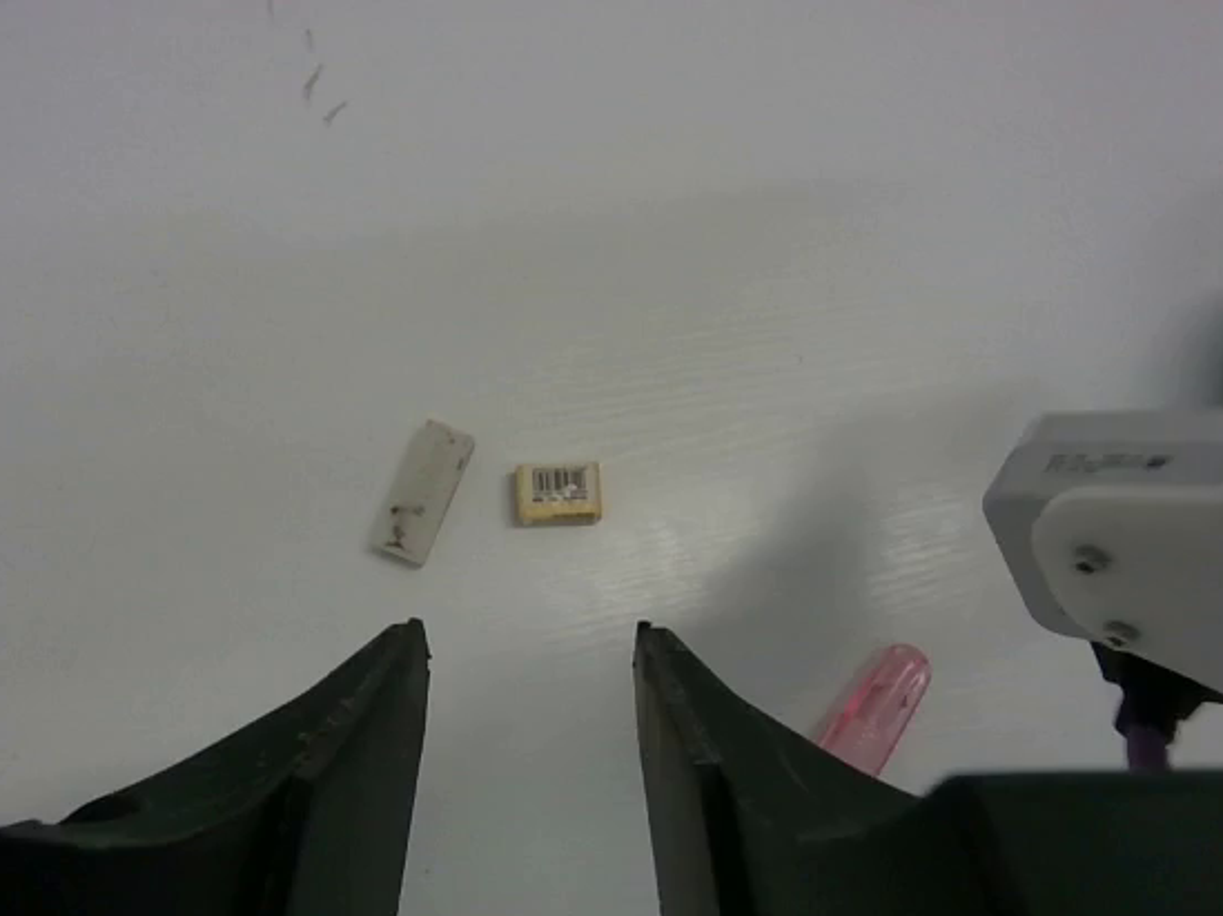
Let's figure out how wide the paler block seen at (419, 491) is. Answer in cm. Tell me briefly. Maybe 2.3 cm.
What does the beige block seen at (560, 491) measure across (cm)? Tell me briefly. I'd estimate 2.2 cm.
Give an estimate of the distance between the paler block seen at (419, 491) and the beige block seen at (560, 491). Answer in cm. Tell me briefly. It's about 5.3 cm.
